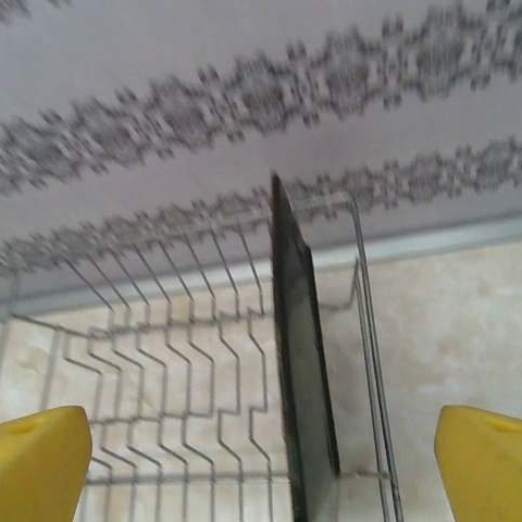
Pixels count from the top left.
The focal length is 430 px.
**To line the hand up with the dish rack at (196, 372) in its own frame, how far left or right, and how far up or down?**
0.066 m left; 0.221 m down

